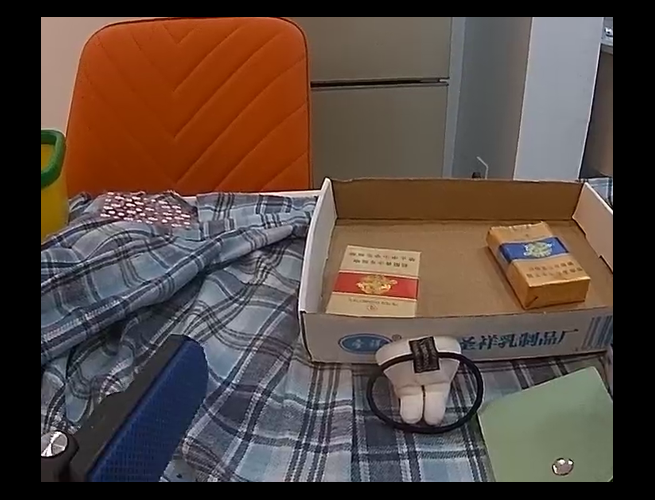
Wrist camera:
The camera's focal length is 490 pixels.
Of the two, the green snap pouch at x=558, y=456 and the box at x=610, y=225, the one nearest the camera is the green snap pouch.
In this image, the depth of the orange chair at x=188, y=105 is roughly 56.9 centimeters.
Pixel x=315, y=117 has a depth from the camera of 107.2 centimeters.
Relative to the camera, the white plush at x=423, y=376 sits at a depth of 25.4 centimeters.
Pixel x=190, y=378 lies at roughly 10.8 centimeters from the camera.
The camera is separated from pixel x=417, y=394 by 25.2 centimeters.
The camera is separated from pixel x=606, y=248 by 35.5 centimeters.
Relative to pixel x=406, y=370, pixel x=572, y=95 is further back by 92.7 centimeters.
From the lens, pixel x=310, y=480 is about 21.9 centimeters away.
